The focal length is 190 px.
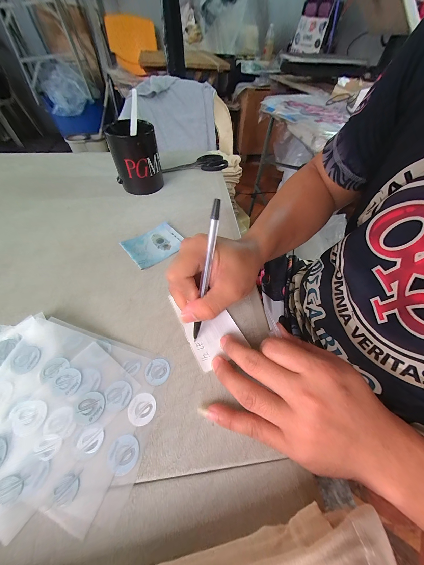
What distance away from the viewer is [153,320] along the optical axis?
0.226 metres

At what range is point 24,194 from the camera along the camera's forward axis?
0.357 m

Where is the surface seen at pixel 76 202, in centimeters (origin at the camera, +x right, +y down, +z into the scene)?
(-24.7, -14.5, 35.3)

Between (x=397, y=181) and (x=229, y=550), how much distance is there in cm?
32.5

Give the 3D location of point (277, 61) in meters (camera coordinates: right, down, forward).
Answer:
(0.650, -2.189, 1.918)

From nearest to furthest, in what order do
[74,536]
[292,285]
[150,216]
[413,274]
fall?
[74,536]
[413,274]
[150,216]
[292,285]

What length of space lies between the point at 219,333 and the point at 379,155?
0.874 feet

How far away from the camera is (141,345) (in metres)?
0.208

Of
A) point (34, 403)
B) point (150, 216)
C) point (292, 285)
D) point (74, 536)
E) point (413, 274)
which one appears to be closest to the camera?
point (74, 536)

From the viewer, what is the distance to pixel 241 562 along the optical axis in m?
0.110

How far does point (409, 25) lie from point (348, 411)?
2527 mm

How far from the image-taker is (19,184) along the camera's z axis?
38.0 cm

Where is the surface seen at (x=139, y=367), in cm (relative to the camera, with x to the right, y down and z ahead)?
(-7.3, 8.6, 19.5)

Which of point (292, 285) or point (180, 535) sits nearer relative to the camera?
point (180, 535)

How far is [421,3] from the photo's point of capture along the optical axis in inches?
51.00

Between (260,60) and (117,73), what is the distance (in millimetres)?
1371

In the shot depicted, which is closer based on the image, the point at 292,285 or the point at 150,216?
the point at 150,216

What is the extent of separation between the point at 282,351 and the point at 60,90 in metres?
2.710

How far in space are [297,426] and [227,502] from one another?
0.254 ft

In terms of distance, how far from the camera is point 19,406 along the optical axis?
0.167 meters

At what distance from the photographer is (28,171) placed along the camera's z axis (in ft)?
1.339

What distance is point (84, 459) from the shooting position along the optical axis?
0.154 m

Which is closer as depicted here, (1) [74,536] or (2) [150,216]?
(1) [74,536]
